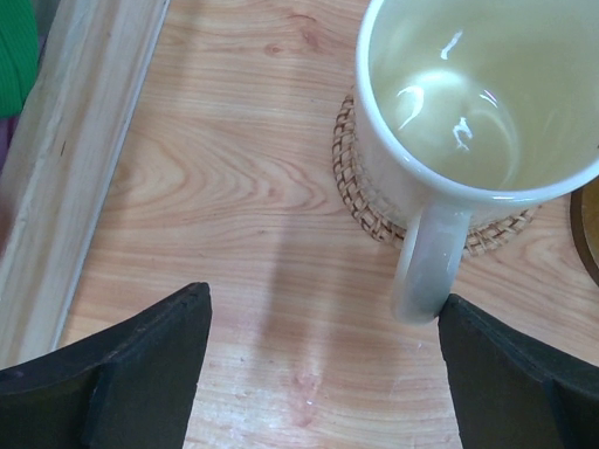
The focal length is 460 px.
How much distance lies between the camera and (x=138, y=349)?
9.4 centimetres

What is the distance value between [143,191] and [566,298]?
0.215 metres

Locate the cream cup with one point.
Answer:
(493, 76)

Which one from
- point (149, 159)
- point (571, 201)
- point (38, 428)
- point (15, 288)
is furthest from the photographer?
point (149, 159)

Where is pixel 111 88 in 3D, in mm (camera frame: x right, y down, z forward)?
(-87, -63, 219)

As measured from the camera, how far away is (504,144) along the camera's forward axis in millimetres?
199

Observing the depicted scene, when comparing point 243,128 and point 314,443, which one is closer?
point 314,443

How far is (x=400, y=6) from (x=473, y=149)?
0.282ft

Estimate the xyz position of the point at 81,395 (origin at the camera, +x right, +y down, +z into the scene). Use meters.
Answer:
(-0.035, 0.027, 0.073)

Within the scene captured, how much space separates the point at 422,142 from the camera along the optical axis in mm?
208

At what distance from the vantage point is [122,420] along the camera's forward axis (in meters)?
0.087

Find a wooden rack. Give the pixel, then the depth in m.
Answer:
[74,158], 0.207 m

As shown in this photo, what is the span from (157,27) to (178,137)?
0.058 metres

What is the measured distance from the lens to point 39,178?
0.190 m

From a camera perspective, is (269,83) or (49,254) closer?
(49,254)

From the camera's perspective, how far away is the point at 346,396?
0.214 metres

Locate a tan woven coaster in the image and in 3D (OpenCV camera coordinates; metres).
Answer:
(348,181), at (0.024, -0.020, 0.222)

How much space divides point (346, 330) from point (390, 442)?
5.7cm

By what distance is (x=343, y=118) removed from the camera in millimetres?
225

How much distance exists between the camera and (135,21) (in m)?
0.223
